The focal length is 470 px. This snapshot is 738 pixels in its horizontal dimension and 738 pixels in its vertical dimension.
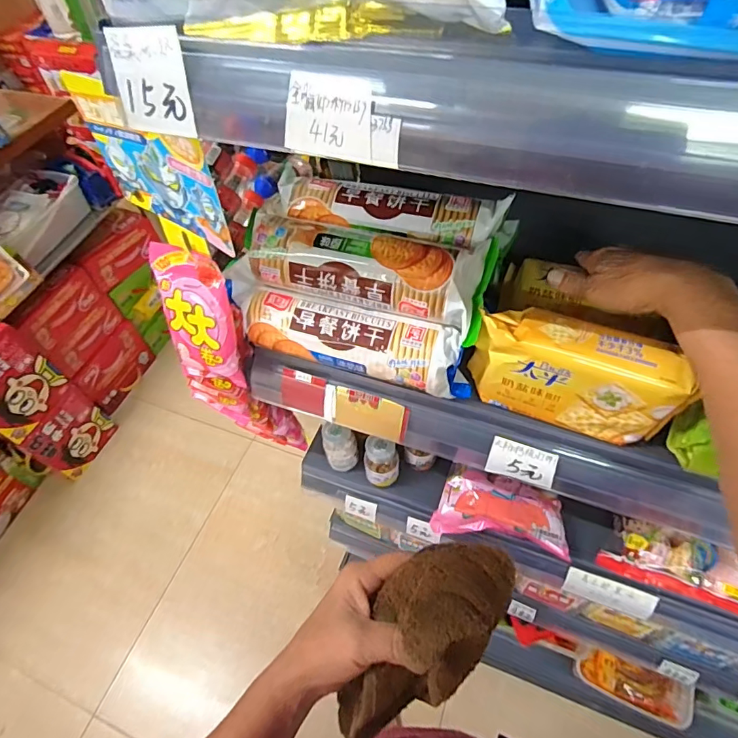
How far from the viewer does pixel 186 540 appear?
114.0 cm

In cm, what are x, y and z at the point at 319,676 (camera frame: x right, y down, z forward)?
(-3.1, 19.0, 29.3)

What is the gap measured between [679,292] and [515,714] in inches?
36.18

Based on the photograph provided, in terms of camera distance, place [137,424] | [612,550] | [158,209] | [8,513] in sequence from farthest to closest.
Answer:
1. [137,424]
2. [8,513]
3. [612,550]
4. [158,209]

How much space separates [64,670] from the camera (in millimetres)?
890

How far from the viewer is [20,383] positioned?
1043 millimetres

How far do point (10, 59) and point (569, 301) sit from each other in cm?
209.8

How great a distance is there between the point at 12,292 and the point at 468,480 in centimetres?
109.5

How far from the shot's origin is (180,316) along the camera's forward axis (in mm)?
392

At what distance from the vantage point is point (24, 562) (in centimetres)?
100.9

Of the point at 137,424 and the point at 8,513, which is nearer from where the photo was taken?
the point at 8,513

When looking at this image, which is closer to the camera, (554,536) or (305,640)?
(305,640)

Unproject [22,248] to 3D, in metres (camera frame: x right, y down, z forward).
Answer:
(-0.803, -0.278, 1.096)

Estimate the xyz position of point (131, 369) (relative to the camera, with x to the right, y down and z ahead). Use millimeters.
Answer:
(-718, 1, 1432)

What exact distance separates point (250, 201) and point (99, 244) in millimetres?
1050

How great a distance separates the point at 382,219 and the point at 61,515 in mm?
1130

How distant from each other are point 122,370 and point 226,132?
1356 mm

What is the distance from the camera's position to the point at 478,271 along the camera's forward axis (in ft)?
1.21

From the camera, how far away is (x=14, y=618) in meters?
0.93

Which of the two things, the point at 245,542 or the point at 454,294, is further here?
the point at 245,542

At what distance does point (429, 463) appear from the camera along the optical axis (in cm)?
62.3

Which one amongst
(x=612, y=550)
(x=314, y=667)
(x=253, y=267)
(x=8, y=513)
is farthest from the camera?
(x=8, y=513)

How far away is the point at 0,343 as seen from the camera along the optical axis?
1.00 meters
